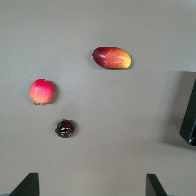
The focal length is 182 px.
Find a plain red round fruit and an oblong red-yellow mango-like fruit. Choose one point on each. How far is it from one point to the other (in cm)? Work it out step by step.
Plain red round fruit: pixel (42, 90), depth ≈ 56.7 cm
Oblong red-yellow mango-like fruit: pixel (112, 57), depth ≈ 55.4 cm
Offset across the image ≈ 23.8 cm
Depth offset = 56.7 - 55.4 = 1.3 cm
Straight-line distance = √(offset across the image² + depth offset²) = √(23.8² + 1.3²) = 23.8 cm
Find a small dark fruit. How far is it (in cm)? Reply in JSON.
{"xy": [64, 128], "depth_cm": 59.3}
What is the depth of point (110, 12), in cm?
58.9
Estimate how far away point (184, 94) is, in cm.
61.0
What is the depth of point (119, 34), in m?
0.595
